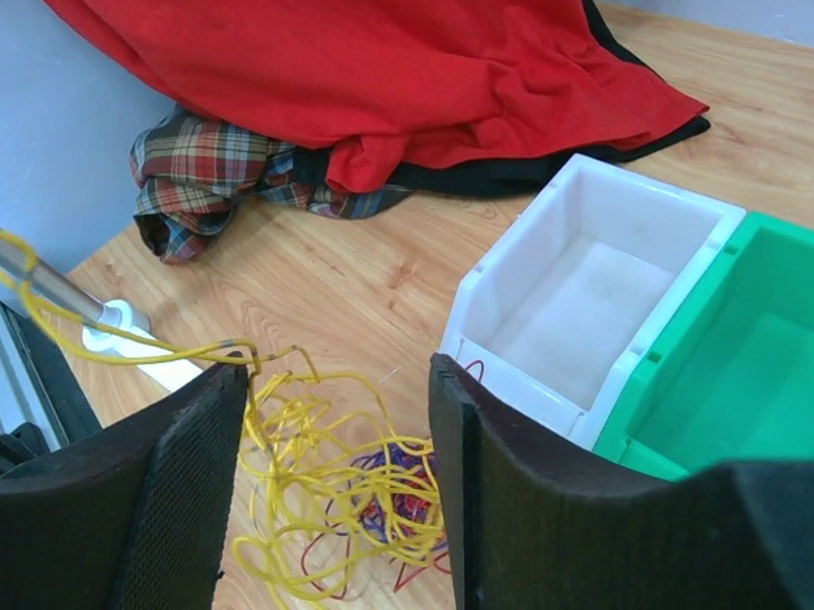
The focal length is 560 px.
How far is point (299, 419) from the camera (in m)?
0.444
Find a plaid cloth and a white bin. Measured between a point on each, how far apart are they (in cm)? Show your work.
Plaid cloth: pixel (203, 164), depth ≈ 52.6 cm
White bin: pixel (571, 294), depth ≈ 43.7 cm
Offset across the image ≈ 33.6 cm
Depth offset = 52.6 - 43.7 = 8.9 cm
Total distance = sqrt(offset across the image^2 + depth offset^2) = sqrt(33.6^2 + 8.9^2) = 34.8 cm
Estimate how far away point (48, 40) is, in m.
0.550
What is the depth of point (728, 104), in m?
0.501
